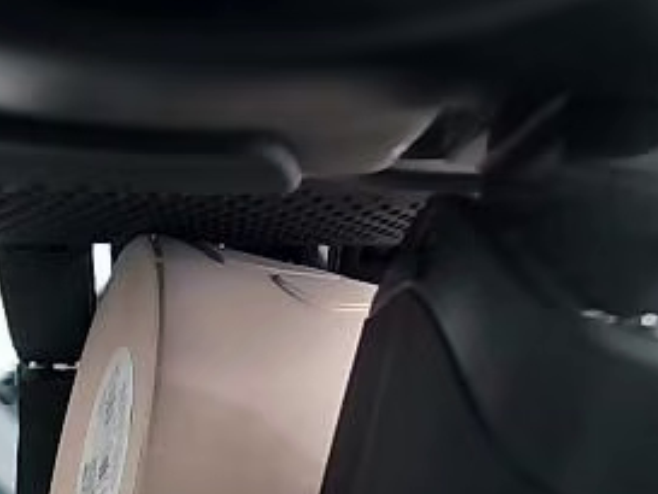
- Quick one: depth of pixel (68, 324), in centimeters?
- From the viewpoint of this photo, pixel (68, 324) is 12.5 centimeters away.
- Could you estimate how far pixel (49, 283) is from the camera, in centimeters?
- Pixel (49, 283) is at a depth of 12.0 centimeters.
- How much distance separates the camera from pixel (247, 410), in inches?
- In camera coordinates, pixel (247, 410) has a depth of 3.1 inches.
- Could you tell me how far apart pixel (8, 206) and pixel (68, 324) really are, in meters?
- distance from pixel (8, 206) to pixel (68, 324) is roughly 0.043 meters
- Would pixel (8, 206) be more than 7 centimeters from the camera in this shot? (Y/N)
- Y
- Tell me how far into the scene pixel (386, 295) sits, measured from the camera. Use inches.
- Along the camera's viewing axis, pixel (386, 295) is 2.8 inches out.
